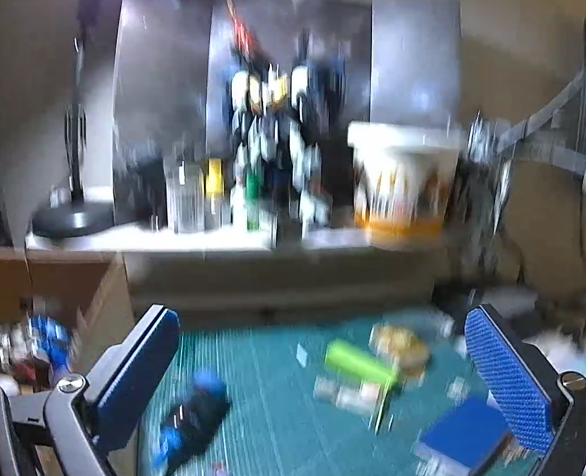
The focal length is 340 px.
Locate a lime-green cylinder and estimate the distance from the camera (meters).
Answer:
(360, 364), 0.402 meters

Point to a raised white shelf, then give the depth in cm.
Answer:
[212,237], 45.0 cm

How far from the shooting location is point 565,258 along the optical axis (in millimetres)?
834

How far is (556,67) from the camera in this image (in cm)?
61.2

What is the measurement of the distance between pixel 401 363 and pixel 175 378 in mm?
282

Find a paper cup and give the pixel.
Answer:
(402, 181)

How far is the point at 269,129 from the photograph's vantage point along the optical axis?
17.40 inches

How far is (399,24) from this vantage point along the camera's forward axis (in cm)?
50.1

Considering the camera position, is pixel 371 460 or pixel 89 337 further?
pixel 371 460

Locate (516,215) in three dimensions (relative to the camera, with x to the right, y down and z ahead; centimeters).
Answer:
(55.5, -4.8, 73.3)

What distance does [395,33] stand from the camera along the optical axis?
51.0 centimetres

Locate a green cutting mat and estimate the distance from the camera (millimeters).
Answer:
(279,451), 298 millimeters

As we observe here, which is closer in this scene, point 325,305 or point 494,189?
point 494,189

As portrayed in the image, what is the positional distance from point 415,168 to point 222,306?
352mm

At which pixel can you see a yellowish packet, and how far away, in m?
[399,342], 0.434 m

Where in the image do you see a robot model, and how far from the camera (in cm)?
(279, 125), 44.6 cm

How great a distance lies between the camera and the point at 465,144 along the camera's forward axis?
424 mm

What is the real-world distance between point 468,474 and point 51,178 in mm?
740

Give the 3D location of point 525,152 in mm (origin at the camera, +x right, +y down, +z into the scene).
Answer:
(333, -118, 405)

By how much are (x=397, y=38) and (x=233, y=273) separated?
487mm

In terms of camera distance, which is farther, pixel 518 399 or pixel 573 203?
pixel 573 203

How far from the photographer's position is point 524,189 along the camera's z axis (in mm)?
714

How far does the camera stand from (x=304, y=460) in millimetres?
288
